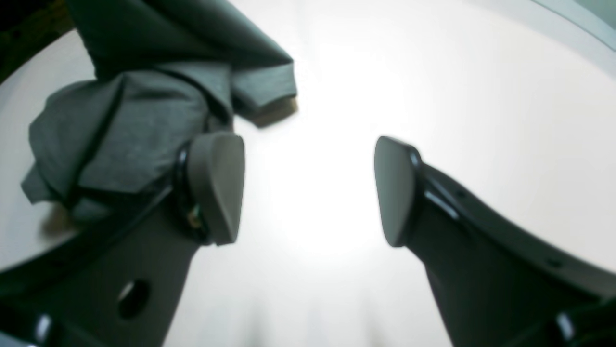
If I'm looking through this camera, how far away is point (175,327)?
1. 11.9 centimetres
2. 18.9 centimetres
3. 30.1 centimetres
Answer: 2
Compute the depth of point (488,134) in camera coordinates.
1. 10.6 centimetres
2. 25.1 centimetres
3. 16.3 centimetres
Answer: 2
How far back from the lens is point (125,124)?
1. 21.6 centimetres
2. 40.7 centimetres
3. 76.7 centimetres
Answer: 1
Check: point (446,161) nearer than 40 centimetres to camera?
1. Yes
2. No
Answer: 1
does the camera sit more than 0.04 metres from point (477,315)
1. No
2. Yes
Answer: 2
